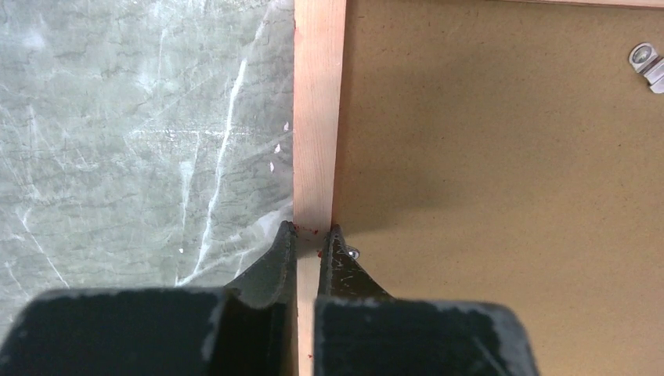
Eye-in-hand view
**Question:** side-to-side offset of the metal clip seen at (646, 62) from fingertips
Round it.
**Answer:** Just about 0.12 m to the right.

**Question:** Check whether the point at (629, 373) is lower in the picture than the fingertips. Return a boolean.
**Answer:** True.

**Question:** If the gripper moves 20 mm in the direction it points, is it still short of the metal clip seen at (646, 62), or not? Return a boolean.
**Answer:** True

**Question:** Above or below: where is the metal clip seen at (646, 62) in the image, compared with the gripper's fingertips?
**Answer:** In the image, the metal clip seen at (646, 62) is above the gripper's fingertips.

